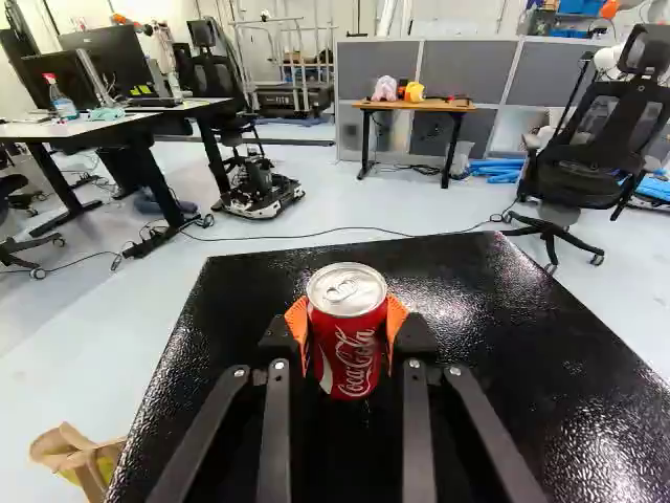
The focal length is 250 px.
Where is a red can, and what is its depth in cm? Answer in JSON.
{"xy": [345, 290], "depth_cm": 17.0}
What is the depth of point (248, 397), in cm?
11.6
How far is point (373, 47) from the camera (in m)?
2.333
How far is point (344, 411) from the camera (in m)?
0.206
